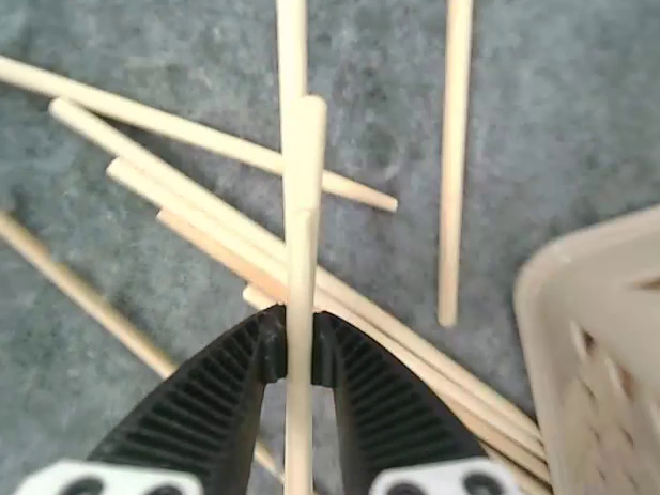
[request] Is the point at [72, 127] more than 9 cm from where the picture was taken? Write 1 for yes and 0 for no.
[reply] 1
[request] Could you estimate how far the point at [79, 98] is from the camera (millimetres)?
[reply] Around 128 mm.
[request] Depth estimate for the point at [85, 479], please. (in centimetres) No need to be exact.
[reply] Around 7 cm.
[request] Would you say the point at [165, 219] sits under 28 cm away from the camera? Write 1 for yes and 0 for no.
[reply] 1
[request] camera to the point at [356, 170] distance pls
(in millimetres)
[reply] Around 140 mm.
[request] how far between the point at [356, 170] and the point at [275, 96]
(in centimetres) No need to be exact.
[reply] Around 3 cm.
